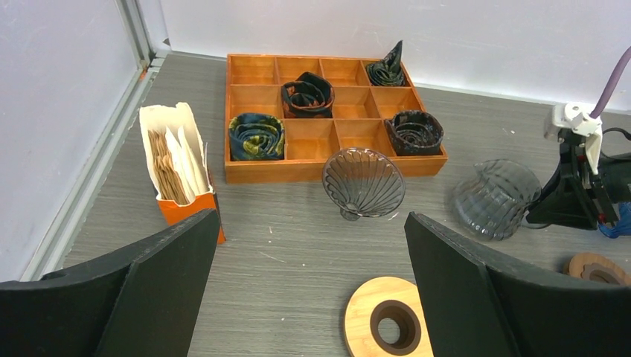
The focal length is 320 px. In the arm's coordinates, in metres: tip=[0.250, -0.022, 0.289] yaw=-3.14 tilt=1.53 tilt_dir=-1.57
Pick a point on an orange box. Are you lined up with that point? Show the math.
Orange box: pixel (161, 118)
Where the gripper would land if lowered vertically: (280, 343)
Offset right in the picture ≈ -0.162 m
Offset up in the picture ≈ 0.213 m
Picture right, in the arm's axes = (cos(yaw), sin(yaw)) = (cos(-3.14), sin(-3.14)) = (-1.000, -0.002)
Picture up, in the arm's axes = (-sin(yaw), cos(yaw)) = (0.002, -1.000)
Move = offset right × picture right + offset up × picture up = -0.162 × (-1.000, -0.002) + 0.213 × (0.002, -1.000) = (0.162, -0.213) m
Target = tip + move = (0.250, -0.022) + (0.162, -0.213) = (0.412, -0.235) m
Distance to move = √(0.162² + (-0.213)²) = 0.268 m
Lined up (within 0.02 m)? 0.268 ≥ 0.02, so no
